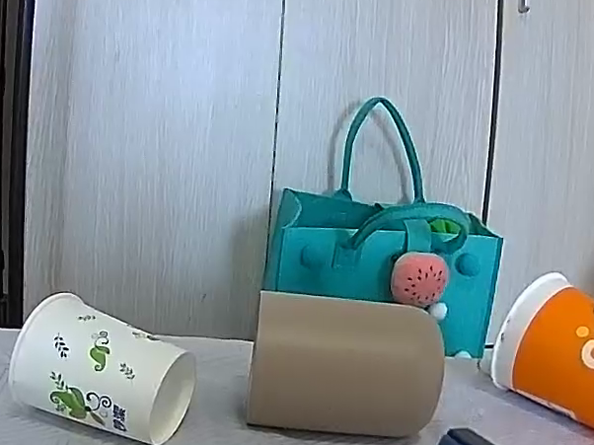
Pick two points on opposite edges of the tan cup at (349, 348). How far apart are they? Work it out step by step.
True size ~ 7.2 cm
Edges: (341, 432), (354, 301)
Size in the image = sqrt((354 - 341)**2 + (432 - 301)**2) = 132 px
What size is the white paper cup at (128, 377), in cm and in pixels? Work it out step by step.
True size ~ 9.7 cm
Edges: (18, 338), (190, 399)
Size in the image = sqrt((190 - 18)**2 + (399 - 338)**2) = 182 px
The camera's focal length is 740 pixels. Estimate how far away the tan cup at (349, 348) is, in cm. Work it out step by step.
Depth = focal length * true size / size in the image = 740 * 7.2 / 132 = 40.4 cm
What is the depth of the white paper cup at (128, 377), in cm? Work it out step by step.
Depth = focal length * true size / size in the image = 740 * 9.7 / 182 = 39.4 cm
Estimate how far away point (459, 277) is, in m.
0.876
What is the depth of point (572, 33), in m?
1.039
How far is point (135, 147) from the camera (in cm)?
99.9
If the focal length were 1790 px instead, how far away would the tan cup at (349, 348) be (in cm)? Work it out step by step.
Depth = focal length * true size / size in the image = 1790 * 7.2 / 132 = 97.6 cm
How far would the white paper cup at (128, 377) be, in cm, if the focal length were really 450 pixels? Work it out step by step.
Depth = focal length * true size / size in the image = 450 * 9.7 / 182 = 24.0 cm
